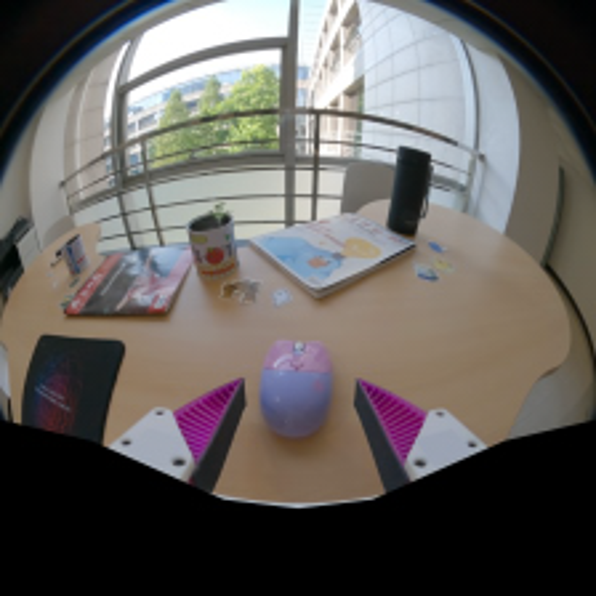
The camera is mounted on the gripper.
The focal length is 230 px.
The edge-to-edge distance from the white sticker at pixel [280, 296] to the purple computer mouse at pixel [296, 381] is 9.7 cm.
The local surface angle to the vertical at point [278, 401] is 60 degrees.
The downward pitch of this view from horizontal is 41 degrees.
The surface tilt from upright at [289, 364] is 80 degrees.
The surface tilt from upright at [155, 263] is 89 degrees.
